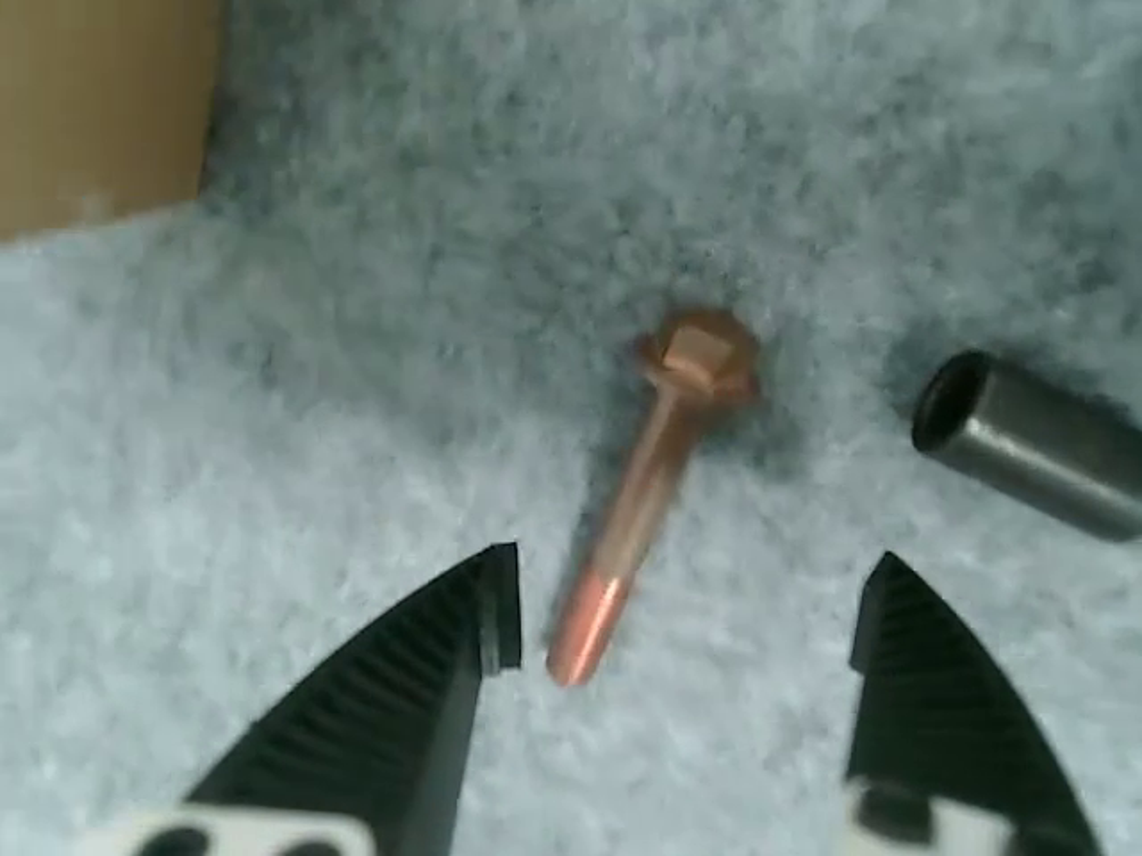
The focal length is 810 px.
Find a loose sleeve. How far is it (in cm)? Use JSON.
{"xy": [1035, 448], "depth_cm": 12.1}
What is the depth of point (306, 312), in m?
0.147
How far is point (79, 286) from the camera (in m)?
0.149
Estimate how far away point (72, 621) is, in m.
0.172
